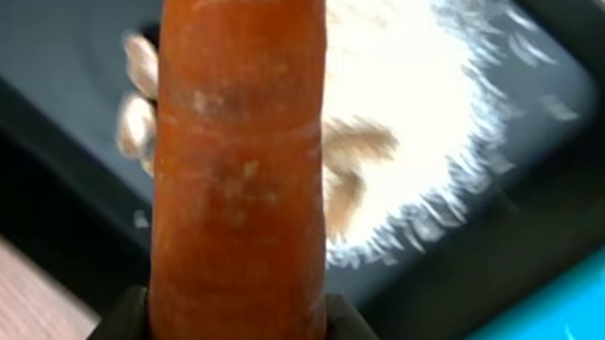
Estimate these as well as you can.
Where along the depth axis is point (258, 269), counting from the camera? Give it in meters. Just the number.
0.069
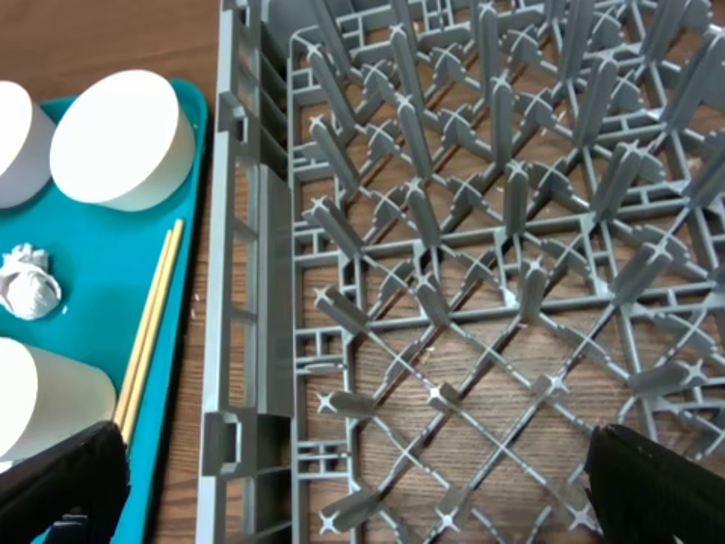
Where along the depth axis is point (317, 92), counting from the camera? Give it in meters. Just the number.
0.387
